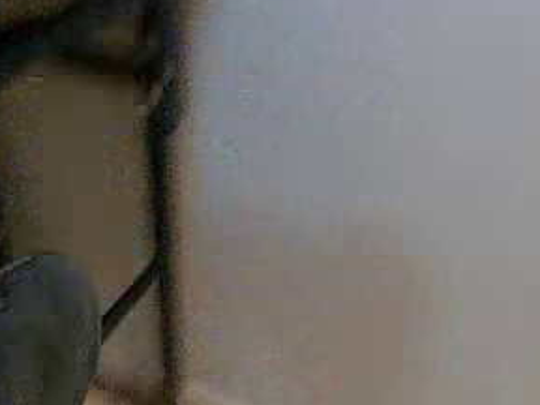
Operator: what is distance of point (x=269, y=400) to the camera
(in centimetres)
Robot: Around 84.1 cm.
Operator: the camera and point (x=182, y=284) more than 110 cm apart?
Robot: No
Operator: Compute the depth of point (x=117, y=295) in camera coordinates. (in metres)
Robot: About 0.845 m from the camera.
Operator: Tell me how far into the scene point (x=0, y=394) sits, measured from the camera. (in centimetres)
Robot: 7.0 cm or so.
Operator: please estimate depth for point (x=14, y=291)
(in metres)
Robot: Maybe 0.083 m.
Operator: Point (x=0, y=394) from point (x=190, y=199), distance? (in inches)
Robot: Around 26.1 in.
